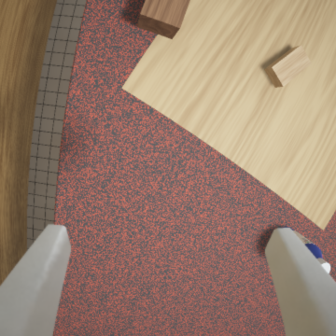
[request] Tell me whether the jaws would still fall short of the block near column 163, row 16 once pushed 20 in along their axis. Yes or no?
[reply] No
